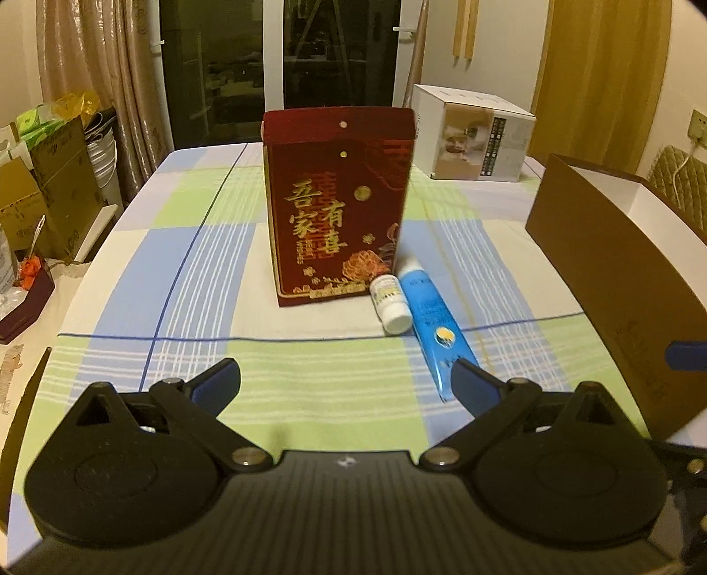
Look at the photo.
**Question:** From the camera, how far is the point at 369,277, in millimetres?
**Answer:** Its depth is about 295 millimetres.

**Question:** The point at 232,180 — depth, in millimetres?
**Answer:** 471 millimetres.

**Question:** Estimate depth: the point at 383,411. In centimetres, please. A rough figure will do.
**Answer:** Roughly 23 centimetres.

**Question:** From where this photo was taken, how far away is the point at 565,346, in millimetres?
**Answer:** About 271 millimetres.

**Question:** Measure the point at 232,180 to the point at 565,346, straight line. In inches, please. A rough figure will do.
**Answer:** I get 19 inches.

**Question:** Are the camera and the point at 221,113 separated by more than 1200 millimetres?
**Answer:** Yes

